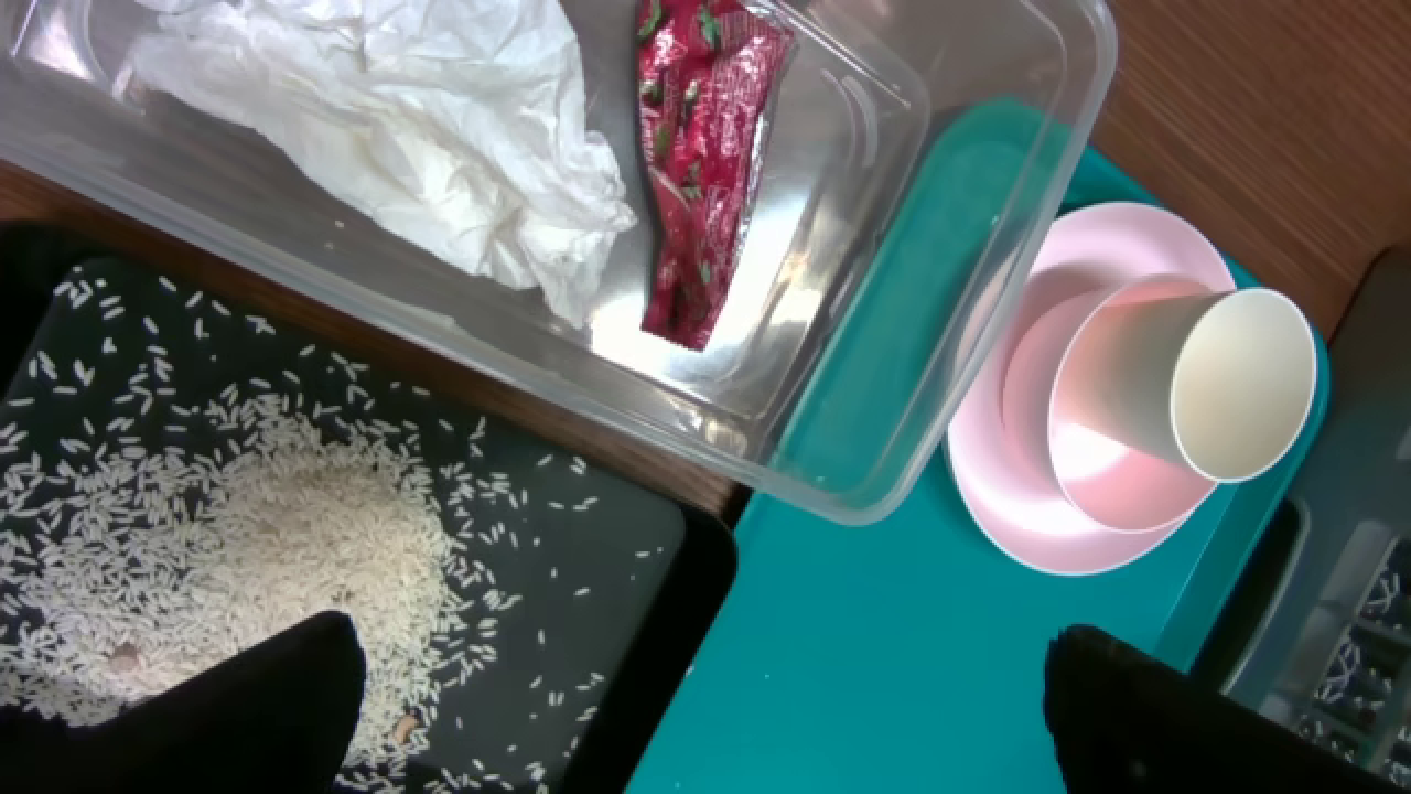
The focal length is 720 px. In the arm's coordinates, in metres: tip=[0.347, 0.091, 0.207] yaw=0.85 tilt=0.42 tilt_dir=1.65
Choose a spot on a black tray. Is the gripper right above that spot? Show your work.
Black tray: at (625, 631)
Going straight down, the gripper lands at: (555, 404)
Gap right in the picture ≈ 0.029 m
Gap up in the picture ≈ -0.106 m
Picture right, in the arm's axes = (cos(yaw), sin(yaw)) = (cos(0.85), sin(0.85)) = (0.660, 0.751)
Picture up, in the arm's axes = (-sin(yaw), cos(yaw)) = (-0.751, 0.660)
Move = gap right × picture right + gap up × picture up = 0.029 × (0.660, 0.751) + (-0.106) × (-0.751, 0.660) = (0.099, -0.048) m
Goal = tip + move = (0.347, 0.091) + (0.099, -0.048) = (0.446, 0.043) m
Length of the move = √(0.099² + (-0.048)²) = 0.110 m
Lined up (within 0.02 m)? 0.110 ≥ 0.02, so no
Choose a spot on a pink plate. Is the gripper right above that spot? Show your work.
Pink plate: at (1114, 243)
Going straight down, the gripper lands at: (555, 404)
Gap right in the picture ≈ 0.270 m
Gap up in the picture ≈ 0.072 m
Picture right, in the arm's axes = (cos(yaw), sin(yaw)) = (cos(0.85), sin(0.85)) = (0.660, 0.751)
Picture up, in the arm's axes = (-sin(yaw), cos(yaw)) = (-0.751, 0.660)
Move = gap right × picture right + gap up × picture up = 0.270 × (0.660, 0.751) + 0.072 × (-0.751, 0.660) = (0.124, 0.250) m
Goal = tip + move = (0.347, 0.091) + (0.124, 0.250) = (0.471, 0.341) m
Length of the move = √(0.124² + 0.250²) = 0.279 m
Lined up (within 0.02 m)? 0.279 ≥ 0.02, so no
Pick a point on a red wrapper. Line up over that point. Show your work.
Red wrapper: at (713, 51)
Going straight down, the gripper lands at: (555, 404)
Gap right in the picture ≈ 0.055 m
Gap up in the picture ≈ 0.131 m
Picture right, in the arm's axes = (cos(yaw), sin(yaw)) = (cos(0.85), sin(0.85)) = (0.660, 0.751)
Picture up, in the arm's axes = (-sin(yaw), cos(yaw)) = (-0.751, 0.660)
Move = gap right × picture right + gap up × picture up = 0.055 × (0.660, 0.751) + 0.131 × (-0.751, 0.660) = (-0.062, 0.128) m
Goal = tip + move = (0.347, 0.091) + (-0.062, 0.128) = (0.285, 0.219) m
Length of the move = √((-0.062)² + 0.128²) = 0.142 m
Lined up before the move (within 0.02 m)? 0.142 ≥ 0.02, so no
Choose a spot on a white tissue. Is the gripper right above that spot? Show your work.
White tissue: at (413, 95)
Going straight down, the gripper lands at: (555, 404)
Gap right in the picture ≈ -0.046 m
Gap up in the picture ≈ 0.109 m
Picture right, in the arm's axes = (cos(yaw), sin(yaw)) = (cos(0.85), sin(0.85)) = (0.660, 0.751)
Picture up, in the arm's axes = (-sin(yaw), cos(yaw)) = (-0.751, 0.660)
Move = gap right × picture right + gap up × picture up = -0.046 × (0.660, 0.751) + 0.109 × (-0.751, 0.660) = (-0.112, 0.037) m
Goal = tip + move = (0.347, 0.091) + (-0.112, 0.037) = (0.235, 0.128) m
Length of the move = √((-0.112)² + 0.037²) = 0.118 m
Lined up (within 0.02 m)? 0.118 ≥ 0.02, so no
